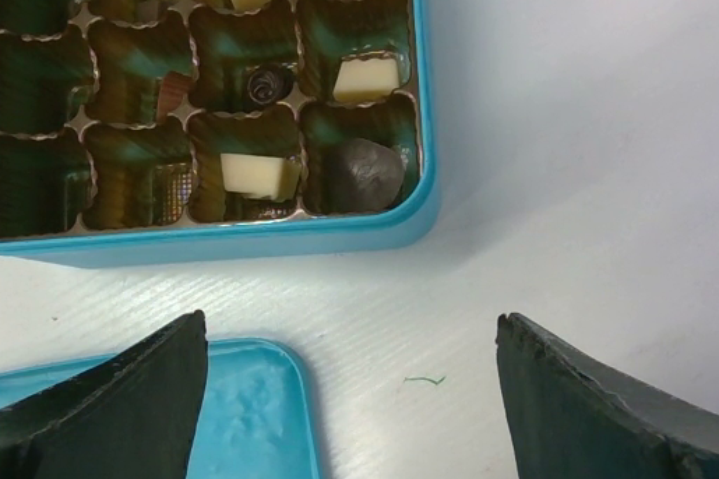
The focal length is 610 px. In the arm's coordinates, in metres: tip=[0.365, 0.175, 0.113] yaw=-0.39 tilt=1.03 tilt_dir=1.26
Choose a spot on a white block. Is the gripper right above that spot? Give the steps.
White block: at (369, 77)
Where the gripper would land: (386, 331)
Offset right in the picture ≈ -0.004 m
Offset up in the picture ≈ 0.099 m
Picture right, in the arm's axes = (cos(yaw), sin(yaw)) = (cos(-0.39), sin(-0.39)) = (0.925, -0.380)
Picture up, in the arm's axes = (-sin(yaw), cos(yaw)) = (0.380, 0.925)
Move = offset right × picture right + offset up × picture up = -0.004 × (0.925, -0.380) + 0.099 × (0.380, 0.925) = (0.034, 0.093) m
New position = tip + move = (0.365, 0.175) + (0.034, 0.093) = (0.399, 0.268) m
Distance to move = √(0.034² + 0.093²) = 0.099 m
Lined up (within 0.02 m)? 0.099 ≥ 0.02, so no
